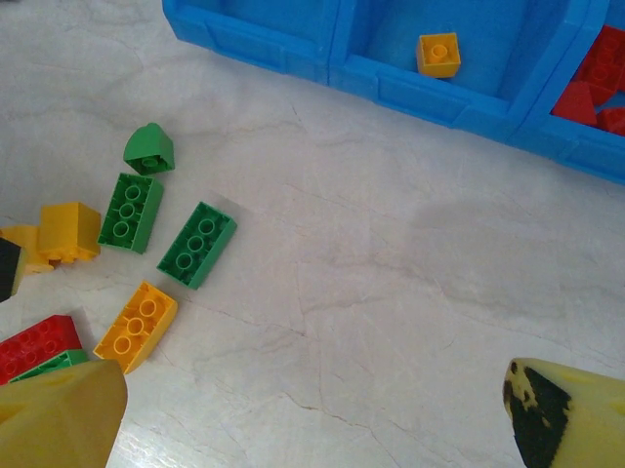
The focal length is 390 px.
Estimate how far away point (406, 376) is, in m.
0.29
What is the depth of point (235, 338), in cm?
30.3
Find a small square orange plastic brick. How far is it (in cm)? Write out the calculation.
Position in the image: (437, 49)
Edge pixels: (417, 57), (459, 54)
Size in the image = √((459 - 417)² + (57 - 54)²) = 42 px
Real size ≈ 3.6 cm
Distance from the camera = focal length × real size / size in the image = 390 × 3.6 / 42 = 33.4 cm
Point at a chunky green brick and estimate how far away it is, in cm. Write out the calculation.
Position in the image: (148, 153)
Edge pixels: (124, 154), (172, 144)
Size in the image = √((172 - 124)² + (154 - 144)²) = 49 px
Real size ≈ 4.1 cm
Distance from the camera = focal length × real size / size in the image = 390 × 4.1 / 49 = 32.6 cm
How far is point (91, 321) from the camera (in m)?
0.31
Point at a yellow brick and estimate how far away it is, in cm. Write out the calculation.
Position in the image: (131, 338)
Edge pixels: (119, 316), (156, 342)
Size in the image = √((156 - 119)² + (342 - 316)²) = 45 px
Real size ≈ 3.5 cm
Distance from the camera = focal length × real size / size in the image = 390 × 3.5 / 45 = 30.3 cm
